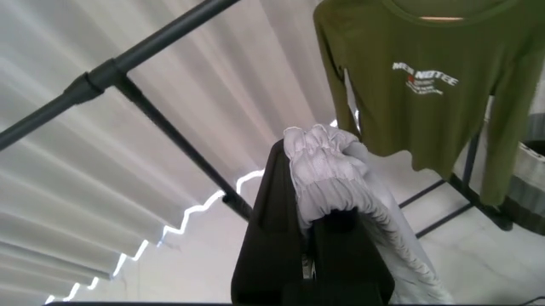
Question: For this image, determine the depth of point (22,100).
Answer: 100.5 centimeters

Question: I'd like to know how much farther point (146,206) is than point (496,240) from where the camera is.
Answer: 49.1 centimeters

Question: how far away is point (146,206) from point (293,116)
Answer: 94.7 centimeters

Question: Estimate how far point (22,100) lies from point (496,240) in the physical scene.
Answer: 183.7 centimeters

